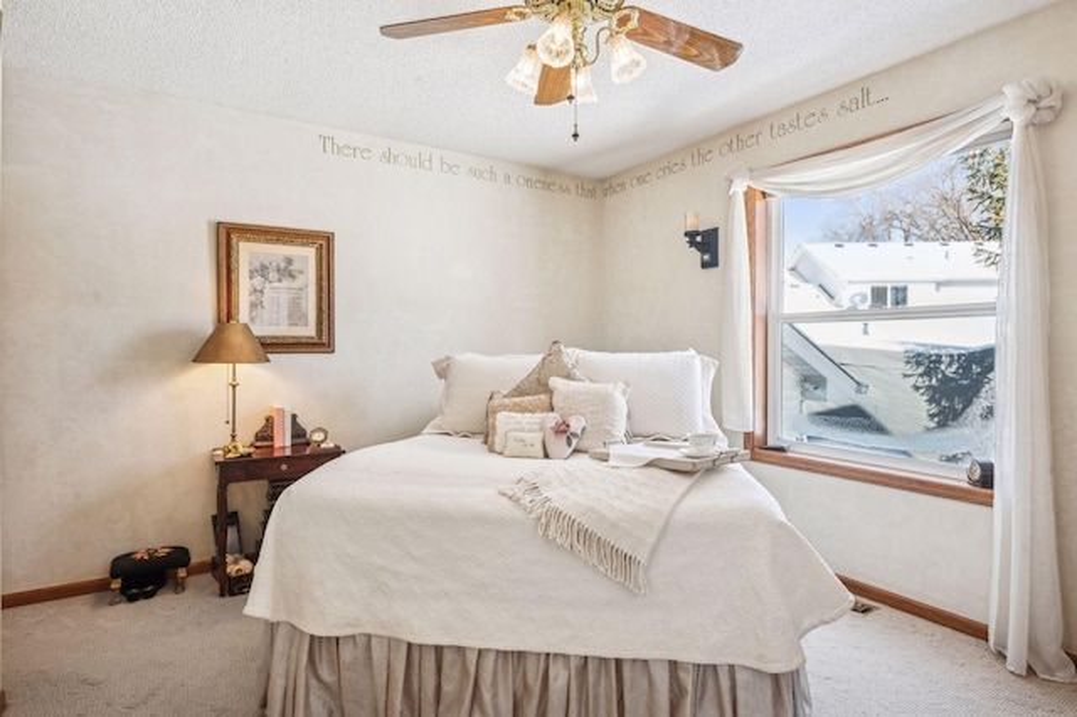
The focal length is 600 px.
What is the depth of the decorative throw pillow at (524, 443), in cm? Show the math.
Edge pixels: (505, 443), (544, 445)
True span ≈ 15.7 cm
Span in the image = √((544 - 505)² + (445 - 443)²) = 39 px
Depth = focal length · true span / span in the image = 600 · 15.7 / 39 = 241.5 cm
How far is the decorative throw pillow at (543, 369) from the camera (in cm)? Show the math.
Edge pixels: (504, 394), (574, 366)
True span ≈ 34.8 cm
Span in the image = √((574 - 504)² + (394 - 366)²) = 75 px
Depth = focal length · true span / span in the image = 600 · 34.8 / 75 = 278.4 cm
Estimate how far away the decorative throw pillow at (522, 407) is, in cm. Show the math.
Edge pixels: (485, 410), (551, 410)
True span ≈ 29.1 cm
Span in the image = 551 - 485 = 66 px
Depth = focal length · true span / span in the image = 600 · 29.1 / 66 = 264.5 cm
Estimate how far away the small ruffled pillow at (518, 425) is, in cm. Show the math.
Edge pixels: (493, 432), (542, 432)
True span ≈ 20.5 cm
Span in the image = 542 - 493 = 49 px
Depth = focal length · true span / span in the image = 600 · 20.5 / 49 = 251.0 cm
